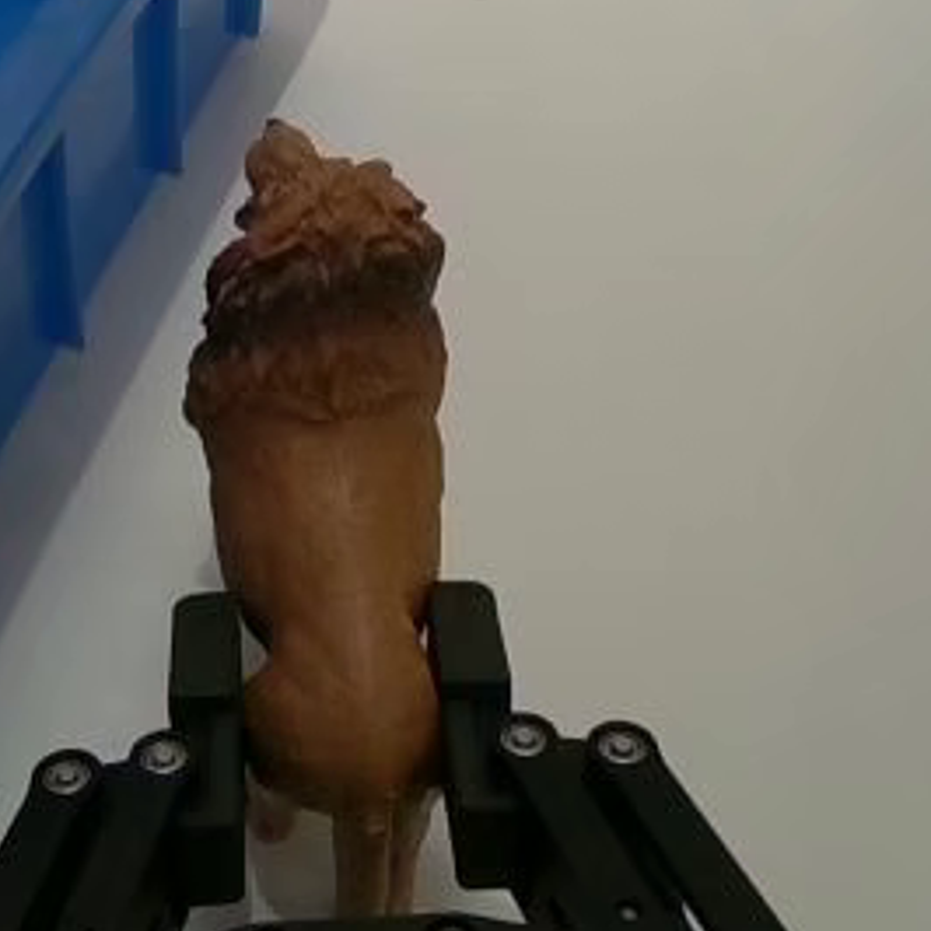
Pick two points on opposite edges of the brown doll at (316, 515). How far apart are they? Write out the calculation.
Physical span ≈ 2.8 cm
Edge pixels: (211, 513), (439, 519)
Span in pixels = √((439 − 211)² + (519 − 513)²) = 228 px
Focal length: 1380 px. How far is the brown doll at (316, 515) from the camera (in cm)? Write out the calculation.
Depth = focal length × physical span ÷ span in pixels = 1380 × 2.8 ÷ 228 = 16.9 cm
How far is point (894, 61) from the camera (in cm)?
32.1
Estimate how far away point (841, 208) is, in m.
0.287
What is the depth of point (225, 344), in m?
0.170
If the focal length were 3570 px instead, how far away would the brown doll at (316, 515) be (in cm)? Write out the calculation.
Depth = focal length × physical span ÷ span in pixels = 3570 × 2.8 ÷ 228 = 43.8 cm
